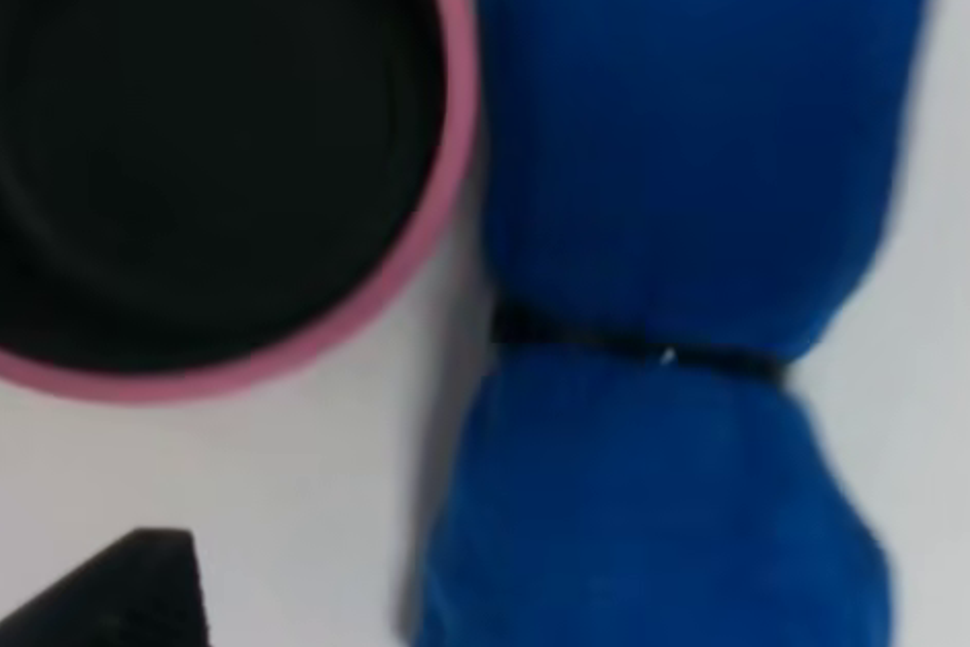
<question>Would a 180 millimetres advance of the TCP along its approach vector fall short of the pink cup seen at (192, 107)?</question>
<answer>Nope</answer>
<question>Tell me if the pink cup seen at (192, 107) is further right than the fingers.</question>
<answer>Nope</answer>
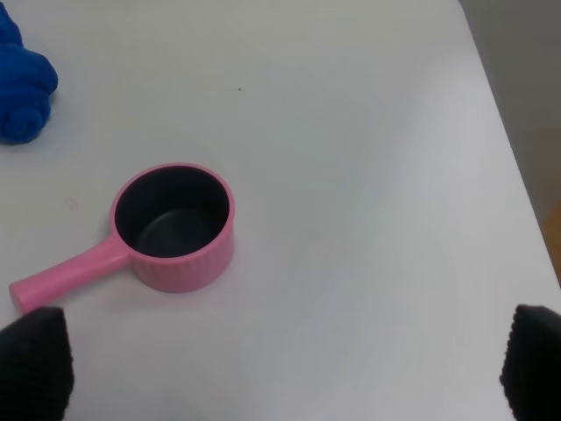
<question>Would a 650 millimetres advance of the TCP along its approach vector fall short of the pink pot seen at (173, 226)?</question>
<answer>Nope</answer>
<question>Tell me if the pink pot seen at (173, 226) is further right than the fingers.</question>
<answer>Nope</answer>
